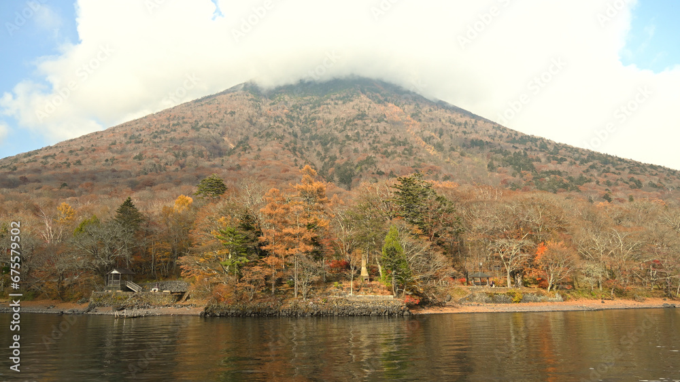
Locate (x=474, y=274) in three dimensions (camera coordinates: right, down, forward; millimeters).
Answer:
(19548, 12064, 53875)

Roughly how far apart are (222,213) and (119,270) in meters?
18.5

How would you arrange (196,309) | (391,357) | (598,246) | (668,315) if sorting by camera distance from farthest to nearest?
1. (598,246)
2. (196,309)
3. (668,315)
4. (391,357)

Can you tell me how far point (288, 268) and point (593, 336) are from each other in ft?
106

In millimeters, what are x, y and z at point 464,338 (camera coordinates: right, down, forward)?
(8197, 9716, 24438)

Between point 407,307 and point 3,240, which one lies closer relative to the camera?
point 407,307

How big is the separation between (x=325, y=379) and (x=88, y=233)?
58.9m

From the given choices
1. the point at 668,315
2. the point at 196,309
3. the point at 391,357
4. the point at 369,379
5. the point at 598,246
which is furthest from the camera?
the point at 598,246

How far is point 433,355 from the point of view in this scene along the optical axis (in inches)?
744

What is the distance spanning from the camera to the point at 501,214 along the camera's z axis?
58656 millimetres

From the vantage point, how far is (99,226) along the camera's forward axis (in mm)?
60188

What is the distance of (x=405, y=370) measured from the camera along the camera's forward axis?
15.9 m

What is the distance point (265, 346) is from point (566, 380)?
1580 centimetres

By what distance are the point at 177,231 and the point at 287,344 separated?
159 feet

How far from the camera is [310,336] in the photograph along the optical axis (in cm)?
2659

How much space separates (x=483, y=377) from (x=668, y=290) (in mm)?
60585

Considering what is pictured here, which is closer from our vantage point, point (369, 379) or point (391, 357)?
point (369, 379)

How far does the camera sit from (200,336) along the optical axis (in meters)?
27.2

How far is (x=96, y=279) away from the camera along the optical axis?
5781cm

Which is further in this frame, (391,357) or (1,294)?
(1,294)

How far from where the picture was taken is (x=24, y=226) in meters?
62.6

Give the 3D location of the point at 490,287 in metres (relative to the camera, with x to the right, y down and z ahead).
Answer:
(20.97, 13.49, 51.78)

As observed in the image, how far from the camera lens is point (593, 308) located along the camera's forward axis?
4653cm
